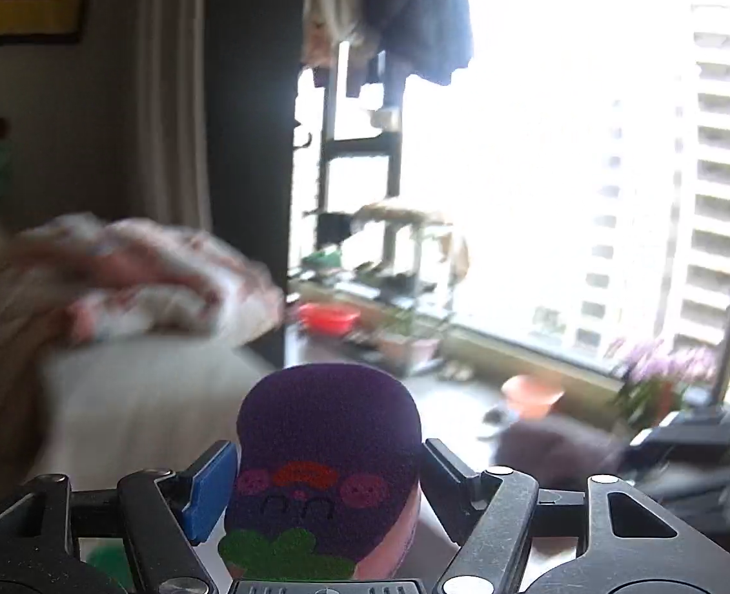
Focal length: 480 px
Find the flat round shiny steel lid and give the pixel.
flat round shiny steel lid not visible

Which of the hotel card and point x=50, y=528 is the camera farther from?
not in the image

